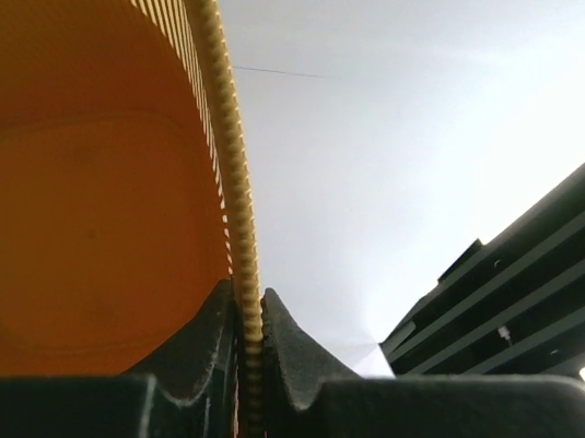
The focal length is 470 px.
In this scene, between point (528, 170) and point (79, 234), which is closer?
point (79, 234)

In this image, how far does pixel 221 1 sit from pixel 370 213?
445mm

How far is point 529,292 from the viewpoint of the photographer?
2052 millimetres

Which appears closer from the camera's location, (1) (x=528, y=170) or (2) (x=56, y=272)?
(2) (x=56, y=272)

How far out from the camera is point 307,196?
2.147 ft

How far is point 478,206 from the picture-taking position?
849mm

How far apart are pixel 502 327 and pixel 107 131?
2.245 meters

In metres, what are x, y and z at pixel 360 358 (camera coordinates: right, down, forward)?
(0.170, 0.355, 1.199)

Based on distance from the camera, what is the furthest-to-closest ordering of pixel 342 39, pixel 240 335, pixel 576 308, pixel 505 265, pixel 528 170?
pixel 505 265, pixel 576 308, pixel 528 170, pixel 342 39, pixel 240 335

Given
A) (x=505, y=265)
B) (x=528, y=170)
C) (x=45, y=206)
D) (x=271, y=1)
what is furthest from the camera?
(x=505, y=265)

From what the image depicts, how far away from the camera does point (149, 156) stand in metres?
0.238

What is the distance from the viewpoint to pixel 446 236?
903mm

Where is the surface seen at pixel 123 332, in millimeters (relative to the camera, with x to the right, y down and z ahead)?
(-87, 59, 235)

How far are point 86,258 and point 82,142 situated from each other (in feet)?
0.193

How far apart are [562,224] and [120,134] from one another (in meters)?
2.064

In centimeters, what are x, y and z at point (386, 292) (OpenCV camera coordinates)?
(20.0, 15.9, 103.2)

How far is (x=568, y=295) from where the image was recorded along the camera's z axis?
1911mm

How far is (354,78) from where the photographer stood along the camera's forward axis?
500mm

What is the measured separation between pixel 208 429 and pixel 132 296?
18.8cm

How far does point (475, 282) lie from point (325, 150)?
1.964m

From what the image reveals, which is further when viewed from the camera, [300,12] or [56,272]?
[300,12]

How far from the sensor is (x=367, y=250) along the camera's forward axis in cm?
85.1

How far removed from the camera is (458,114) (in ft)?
2.021
